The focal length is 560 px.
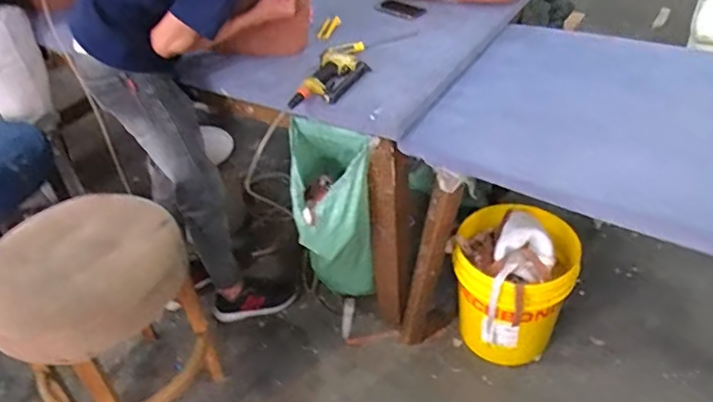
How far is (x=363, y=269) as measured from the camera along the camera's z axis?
5.490 ft

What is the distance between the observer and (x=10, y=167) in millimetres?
1699

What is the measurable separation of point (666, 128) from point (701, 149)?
3.59 inches

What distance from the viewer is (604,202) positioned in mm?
1245

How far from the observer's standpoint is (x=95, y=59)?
1355 millimetres

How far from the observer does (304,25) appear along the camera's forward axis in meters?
1.538

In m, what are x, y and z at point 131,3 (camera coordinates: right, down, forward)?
(-0.509, -0.447, 1.276)

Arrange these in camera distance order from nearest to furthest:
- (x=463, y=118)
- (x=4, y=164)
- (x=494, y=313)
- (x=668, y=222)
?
(x=668, y=222) → (x=463, y=118) → (x=494, y=313) → (x=4, y=164)

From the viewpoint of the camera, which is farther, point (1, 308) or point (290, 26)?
point (290, 26)

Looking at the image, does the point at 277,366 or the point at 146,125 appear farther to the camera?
the point at 277,366

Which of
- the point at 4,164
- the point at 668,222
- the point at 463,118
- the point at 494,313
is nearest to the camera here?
the point at 668,222

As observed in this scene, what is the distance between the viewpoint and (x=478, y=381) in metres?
1.659

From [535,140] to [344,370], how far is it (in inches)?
34.20

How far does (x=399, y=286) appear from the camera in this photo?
1716 millimetres

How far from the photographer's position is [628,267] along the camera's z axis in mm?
2006

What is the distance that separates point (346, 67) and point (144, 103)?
521 millimetres

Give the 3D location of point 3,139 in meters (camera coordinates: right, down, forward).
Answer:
(-1.110, -0.194, 1.771)

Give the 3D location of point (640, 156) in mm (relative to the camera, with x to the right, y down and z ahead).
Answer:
(655, -102, 1302)

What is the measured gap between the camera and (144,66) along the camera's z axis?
1434mm

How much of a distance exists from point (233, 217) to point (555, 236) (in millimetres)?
1187

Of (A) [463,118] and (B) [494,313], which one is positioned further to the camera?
(B) [494,313]

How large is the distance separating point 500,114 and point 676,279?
1.022 meters

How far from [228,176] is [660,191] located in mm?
1542
